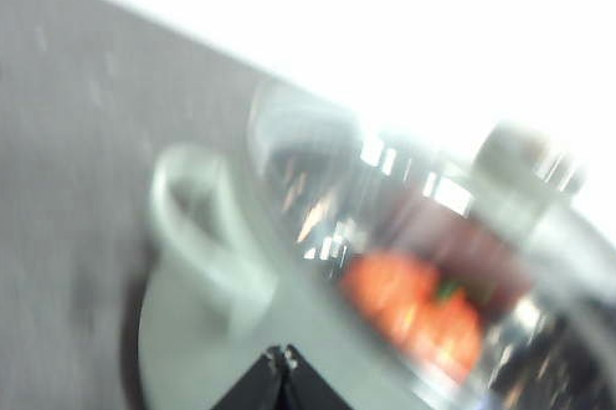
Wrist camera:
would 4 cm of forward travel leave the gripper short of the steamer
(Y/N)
Y.

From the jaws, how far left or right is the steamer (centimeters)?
2.8 cm to the left.

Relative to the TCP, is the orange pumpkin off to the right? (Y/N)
Y.

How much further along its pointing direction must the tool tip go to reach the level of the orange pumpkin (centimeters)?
Approximately 14.4 cm.

